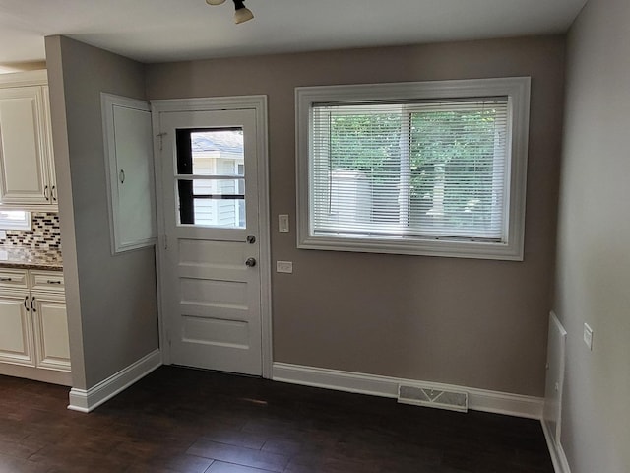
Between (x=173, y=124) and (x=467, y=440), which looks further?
(x=173, y=124)

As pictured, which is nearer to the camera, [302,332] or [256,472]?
[256,472]

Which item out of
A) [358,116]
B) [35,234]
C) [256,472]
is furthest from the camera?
[35,234]

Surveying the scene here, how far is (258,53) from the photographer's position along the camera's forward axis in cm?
331

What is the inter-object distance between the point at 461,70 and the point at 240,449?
2.71m

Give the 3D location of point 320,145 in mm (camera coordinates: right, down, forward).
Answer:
(39, -656, 3348)

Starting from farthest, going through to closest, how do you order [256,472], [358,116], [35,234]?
[35,234] → [358,116] → [256,472]

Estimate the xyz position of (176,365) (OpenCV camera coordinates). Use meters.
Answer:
(-1.17, 1.09, 3.93)

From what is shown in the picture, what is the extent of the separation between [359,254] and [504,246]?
38.0 inches

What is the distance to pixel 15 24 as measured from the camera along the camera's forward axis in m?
2.65

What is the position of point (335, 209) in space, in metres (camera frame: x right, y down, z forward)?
(0.15, -0.20, 3.39)

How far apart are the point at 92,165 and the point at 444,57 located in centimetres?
244

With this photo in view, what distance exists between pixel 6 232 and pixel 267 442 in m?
3.05

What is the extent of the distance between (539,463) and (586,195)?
1.53 metres

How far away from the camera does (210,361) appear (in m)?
3.84

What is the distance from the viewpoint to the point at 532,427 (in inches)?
118

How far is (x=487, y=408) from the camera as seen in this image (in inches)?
125

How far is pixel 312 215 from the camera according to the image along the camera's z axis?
11.2ft

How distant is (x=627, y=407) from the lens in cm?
157

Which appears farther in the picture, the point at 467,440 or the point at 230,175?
the point at 230,175

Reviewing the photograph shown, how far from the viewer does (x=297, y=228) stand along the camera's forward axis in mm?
3434

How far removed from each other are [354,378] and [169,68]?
274 cm

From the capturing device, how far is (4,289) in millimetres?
3533
